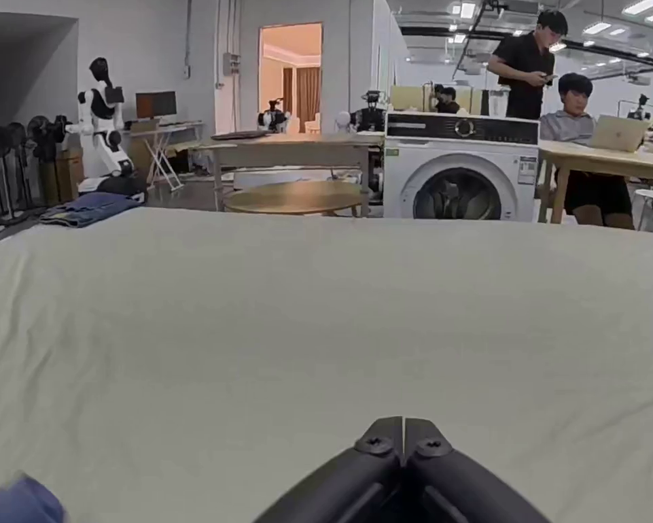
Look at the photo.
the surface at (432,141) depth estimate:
1.32 meters
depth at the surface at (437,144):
1.32 meters
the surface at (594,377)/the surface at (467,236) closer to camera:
the surface at (594,377)
